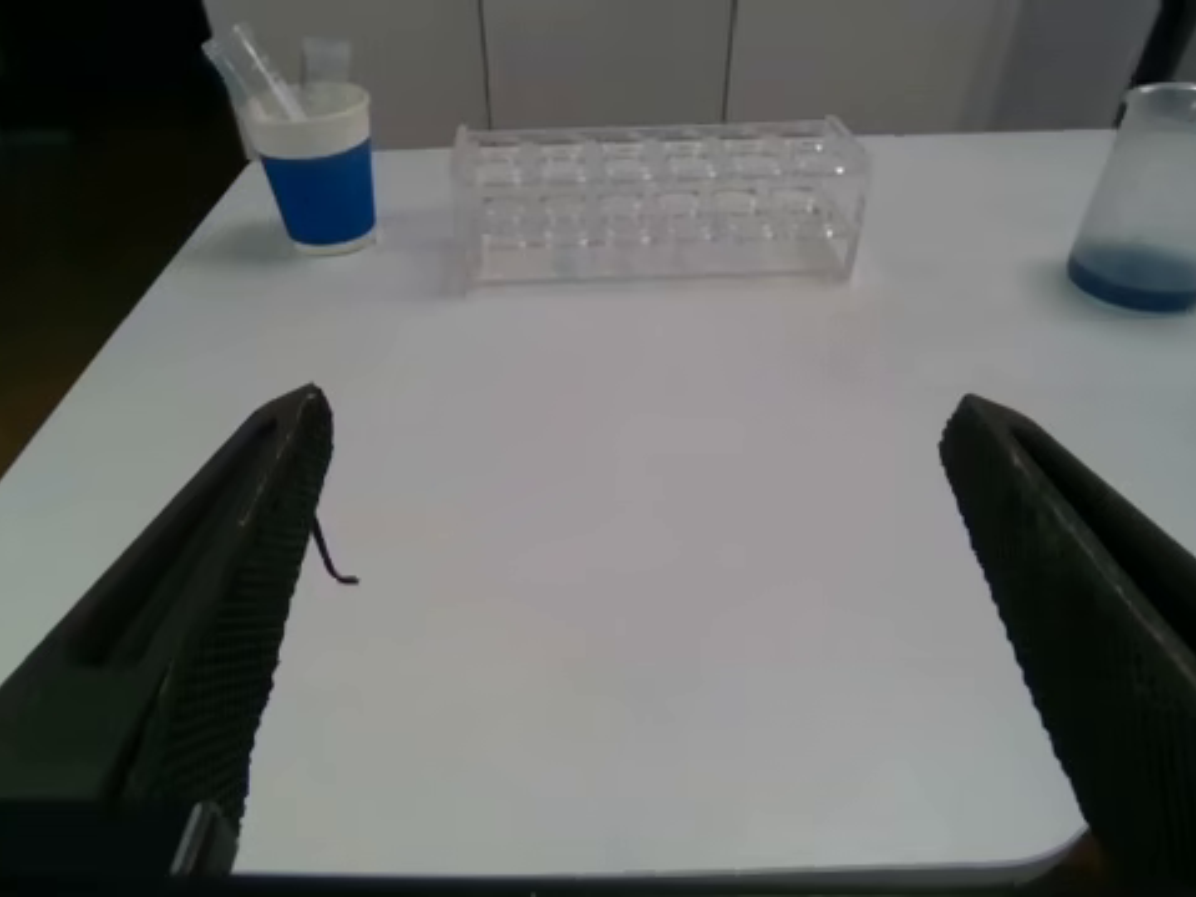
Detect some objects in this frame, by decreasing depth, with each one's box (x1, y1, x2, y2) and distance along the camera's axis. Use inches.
blue and white cup: [244, 82, 376, 254], 19.3 in
clear plastic tube: [229, 22, 306, 122], 18.5 in
clear plastic container: [453, 117, 870, 289], 18.5 in

